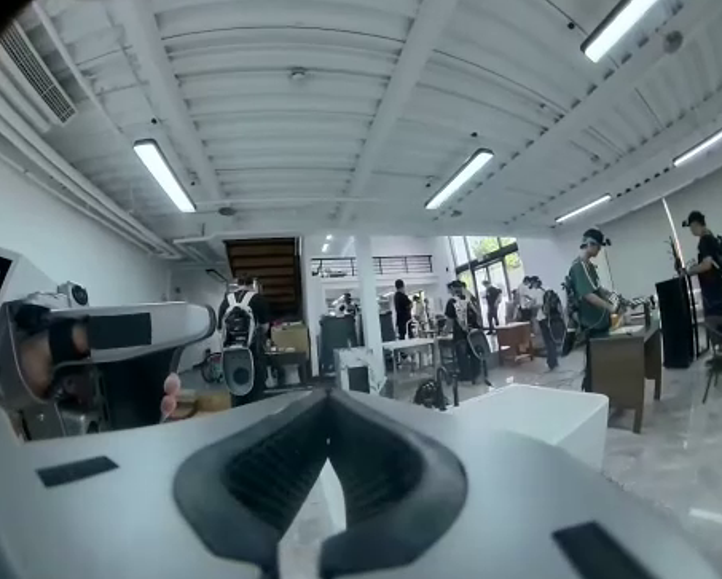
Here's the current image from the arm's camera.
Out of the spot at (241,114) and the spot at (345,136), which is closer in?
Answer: The spot at (241,114) is in front.
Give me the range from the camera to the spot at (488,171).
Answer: 278 centimetres, roughly.
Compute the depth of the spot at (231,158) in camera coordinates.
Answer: 198 centimetres.
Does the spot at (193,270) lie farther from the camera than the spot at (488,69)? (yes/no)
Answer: yes
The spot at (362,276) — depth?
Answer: Around 369 centimetres.
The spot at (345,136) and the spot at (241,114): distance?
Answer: It comes to 95 centimetres.
